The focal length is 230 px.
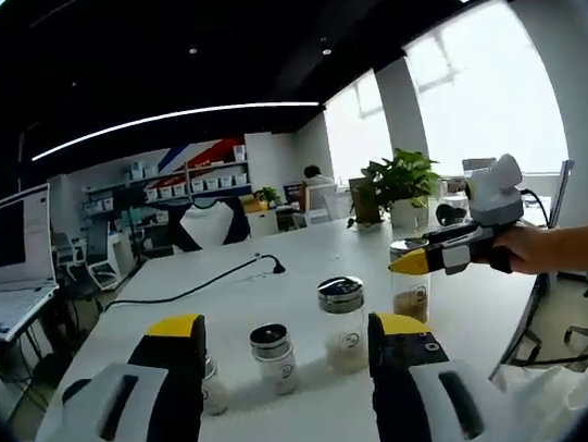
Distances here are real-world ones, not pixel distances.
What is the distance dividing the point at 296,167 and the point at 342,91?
241.5 centimetres

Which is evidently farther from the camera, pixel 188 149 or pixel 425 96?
pixel 188 149

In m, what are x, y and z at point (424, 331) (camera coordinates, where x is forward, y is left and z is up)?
(0.083, -0.059, -0.050)

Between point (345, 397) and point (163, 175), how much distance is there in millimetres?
5415

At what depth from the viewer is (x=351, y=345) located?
0.232 metres

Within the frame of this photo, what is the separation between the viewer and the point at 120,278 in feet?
8.693

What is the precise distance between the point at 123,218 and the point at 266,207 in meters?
2.563

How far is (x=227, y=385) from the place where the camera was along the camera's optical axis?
235mm

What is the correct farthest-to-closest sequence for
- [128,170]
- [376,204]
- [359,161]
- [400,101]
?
[128,170]
[359,161]
[400,101]
[376,204]

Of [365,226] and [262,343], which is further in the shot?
[365,226]

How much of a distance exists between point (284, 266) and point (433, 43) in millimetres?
2911

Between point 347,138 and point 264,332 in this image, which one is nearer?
point 264,332

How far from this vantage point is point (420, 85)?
6.955ft

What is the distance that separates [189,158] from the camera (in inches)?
190.03

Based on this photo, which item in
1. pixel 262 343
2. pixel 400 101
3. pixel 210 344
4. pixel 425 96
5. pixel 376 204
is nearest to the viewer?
pixel 262 343

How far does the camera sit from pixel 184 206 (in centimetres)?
121.9

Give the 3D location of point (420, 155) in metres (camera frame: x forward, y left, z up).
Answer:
(0.873, -0.560, 0.287)

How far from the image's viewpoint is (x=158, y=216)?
4.495 metres

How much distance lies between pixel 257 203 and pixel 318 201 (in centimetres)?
93.5

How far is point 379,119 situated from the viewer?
295.7 cm

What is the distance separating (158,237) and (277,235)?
439.2 centimetres

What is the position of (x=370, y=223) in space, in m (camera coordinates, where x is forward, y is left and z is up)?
(1.145, -0.396, -0.015)

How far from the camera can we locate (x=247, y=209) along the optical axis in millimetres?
3081
